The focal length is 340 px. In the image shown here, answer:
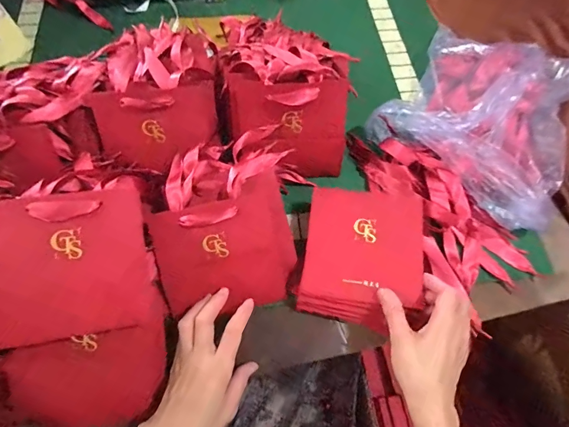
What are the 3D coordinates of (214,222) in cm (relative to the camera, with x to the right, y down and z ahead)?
(-8.2, 1.0, 39.3)

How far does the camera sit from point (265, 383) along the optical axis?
1.481 feet

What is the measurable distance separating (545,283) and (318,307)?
12.25 inches

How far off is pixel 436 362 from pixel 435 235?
0.186 metres

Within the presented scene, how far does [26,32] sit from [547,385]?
110.8cm

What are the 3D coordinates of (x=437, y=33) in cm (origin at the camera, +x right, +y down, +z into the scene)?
(26.7, -31.5, 59.2)

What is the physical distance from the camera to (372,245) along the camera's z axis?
0.416 meters

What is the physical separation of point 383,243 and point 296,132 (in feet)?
0.609

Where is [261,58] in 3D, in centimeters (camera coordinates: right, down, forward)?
(-3.0, -20.2, 43.8)

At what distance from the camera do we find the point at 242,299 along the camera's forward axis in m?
0.398

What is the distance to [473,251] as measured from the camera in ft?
1.467

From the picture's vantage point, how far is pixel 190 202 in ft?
1.297

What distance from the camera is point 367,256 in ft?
1.356

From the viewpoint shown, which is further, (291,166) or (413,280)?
(291,166)

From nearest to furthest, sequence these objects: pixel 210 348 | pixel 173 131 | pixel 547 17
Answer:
1. pixel 210 348
2. pixel 173 131
3. pixel 547 17

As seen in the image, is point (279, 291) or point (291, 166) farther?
point (291, 166)

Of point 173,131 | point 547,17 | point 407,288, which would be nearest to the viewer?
point 407,288

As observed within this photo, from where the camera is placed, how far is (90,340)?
1.165 ft

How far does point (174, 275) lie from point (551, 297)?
1.596 feet

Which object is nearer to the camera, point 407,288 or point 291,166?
point 407,288

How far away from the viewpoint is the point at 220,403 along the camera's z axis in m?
0.334

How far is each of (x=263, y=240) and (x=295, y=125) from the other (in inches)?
6.39

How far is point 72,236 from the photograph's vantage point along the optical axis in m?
0.337
